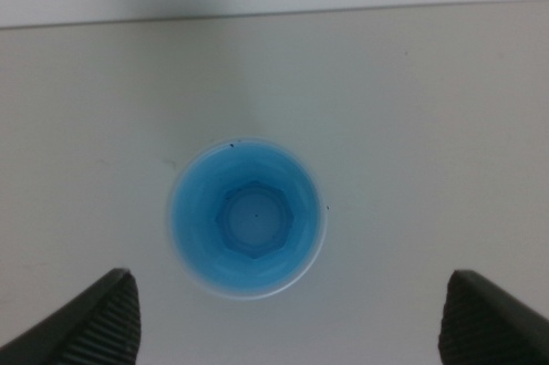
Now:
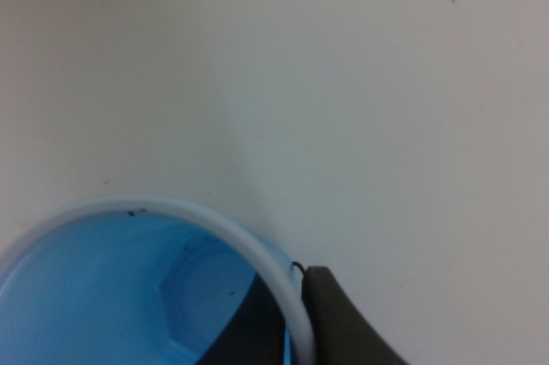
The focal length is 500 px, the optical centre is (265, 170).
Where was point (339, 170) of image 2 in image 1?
[343, 137]
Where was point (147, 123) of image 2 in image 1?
[232, 105]
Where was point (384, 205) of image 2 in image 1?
[368, 157]
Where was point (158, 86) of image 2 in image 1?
[240, 84]
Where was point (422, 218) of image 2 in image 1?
[389, 166]
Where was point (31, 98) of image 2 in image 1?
[164, 88]
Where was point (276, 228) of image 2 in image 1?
[305, 168]
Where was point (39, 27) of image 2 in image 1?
[170, 47]
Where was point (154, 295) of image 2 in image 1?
[233, 204]
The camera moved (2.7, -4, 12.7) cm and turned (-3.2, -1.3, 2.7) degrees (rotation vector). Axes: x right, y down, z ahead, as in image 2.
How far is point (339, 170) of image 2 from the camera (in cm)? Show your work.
Same point in image 1: (343, 137)
Lens distortion: small
Corrected for the turn = (343, 137) rotated by (3.2, 1.3, -2.7) degrees = (353, 105)
Shift in y = 105 − 170 = -65 px
Pixels from centre = 105 − 170 = -65 px
Depth = (focal length × move down − pixels from centre × move ahead) ÷ shift = (500 × (-4) − (-65) × 12.7) ÷ (-65) = (-2000 − (-825.5)) ÷ (-65) = -1174.5 ÷ (-65) = 18.1 cm
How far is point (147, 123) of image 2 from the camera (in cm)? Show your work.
Same point in image 1: (232, 105)
Lens distortion: small
Corrected for the turn = (232, 105) rotated by (3.2, 1.3, -2.7) degrees = (239, 78)
Shift in x = 239 − 147 = 92 px
Pixels from centre = 239 − 265 = -26 px
Depth = (focal length × move right − pixels from centre × move ahead) ÷ shift = (500 × 2.7 − (-26) × 12.7) ÷ 92 = (1350 − (-330.2)) ÷ 92 = 1680.2 ÷ 92 = 18.3 cm
